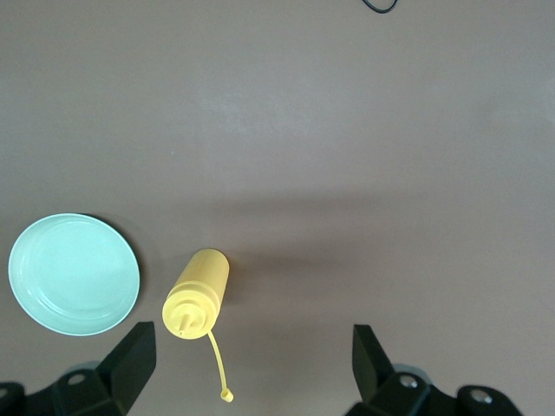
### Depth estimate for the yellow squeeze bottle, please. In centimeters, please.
37.9

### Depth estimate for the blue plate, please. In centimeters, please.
53.0

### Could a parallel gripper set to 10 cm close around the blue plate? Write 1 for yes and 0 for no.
0

